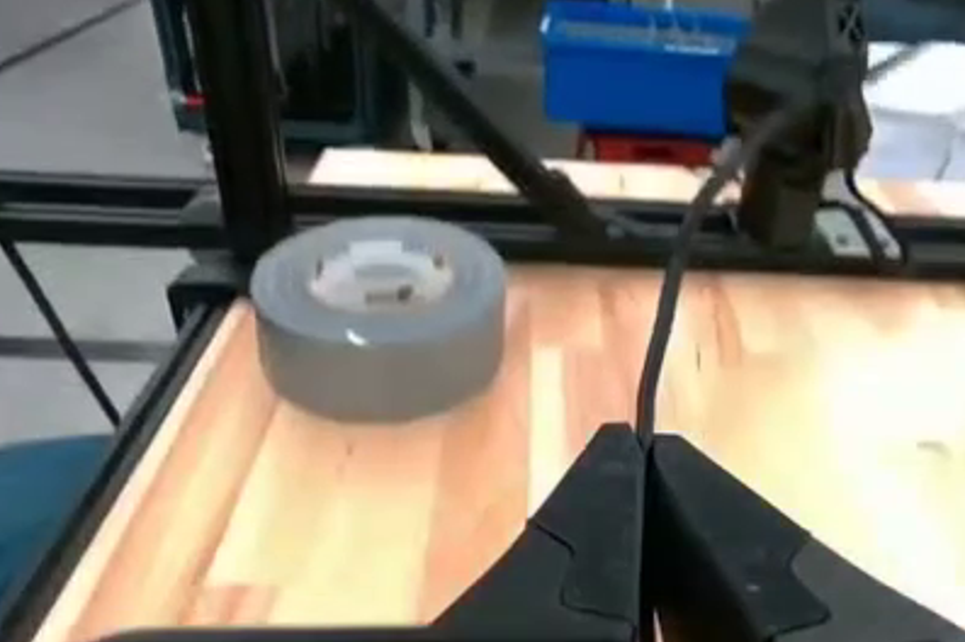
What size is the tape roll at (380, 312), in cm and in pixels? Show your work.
Actual span ≈ 12.2 cm
Edges: (258, 318), (504, 318)
Span in the image = 504 - 258 = 246 px
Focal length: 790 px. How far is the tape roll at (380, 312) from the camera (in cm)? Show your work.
Distance = focal length · actual span / span in the image = 790 · 12.2 / 246 = 39.2 cm
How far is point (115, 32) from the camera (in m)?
3.284
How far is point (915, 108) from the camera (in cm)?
152.7
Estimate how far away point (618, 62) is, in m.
1.831
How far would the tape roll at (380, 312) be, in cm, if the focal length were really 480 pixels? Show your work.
Distance = focal length · actual span / span in the image = 480 · 12.2 / 246 = 23.8 cm
